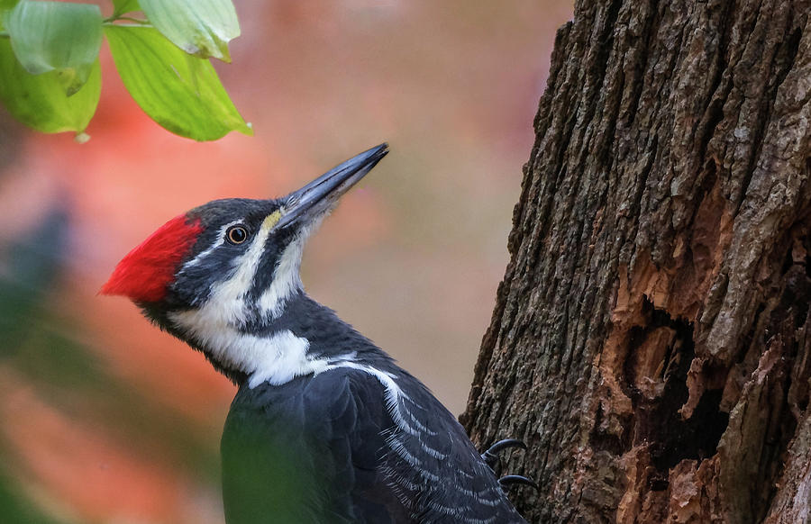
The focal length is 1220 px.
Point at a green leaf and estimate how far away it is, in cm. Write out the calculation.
Location: (173, 85)
Opposite edges: (104, 27), (252, 133)
Span in the image = sqrt((252 - 104)^2 + (133 - 27)^2) = 182 px
Real span ≈ 6.6 cm
Depth = focal length * real span / span in the image = 1220 * 6.6 / 182 = 44.2 cm
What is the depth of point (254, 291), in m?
0.642
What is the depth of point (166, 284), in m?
0.621
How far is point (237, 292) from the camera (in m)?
0.638
